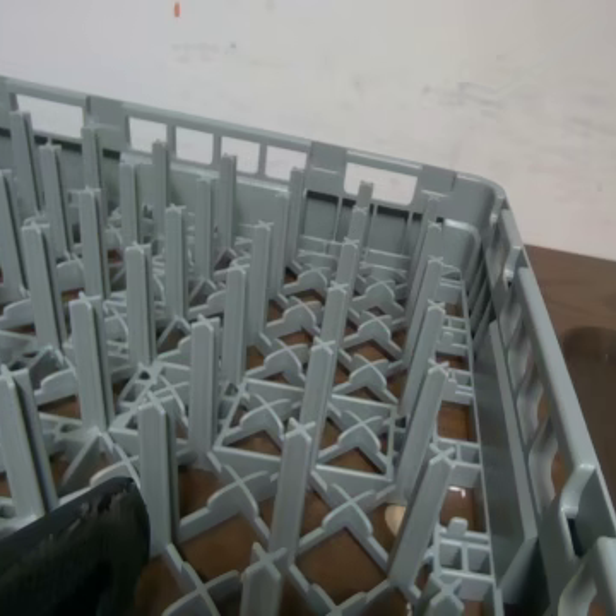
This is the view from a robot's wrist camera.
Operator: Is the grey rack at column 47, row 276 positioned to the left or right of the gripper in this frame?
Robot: left
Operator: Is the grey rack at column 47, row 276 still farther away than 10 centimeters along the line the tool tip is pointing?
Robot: yep
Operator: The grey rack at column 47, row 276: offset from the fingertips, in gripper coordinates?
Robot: 19.6 centimeters to the left / 5.0 centimeters down / 21.9 centimeters forward
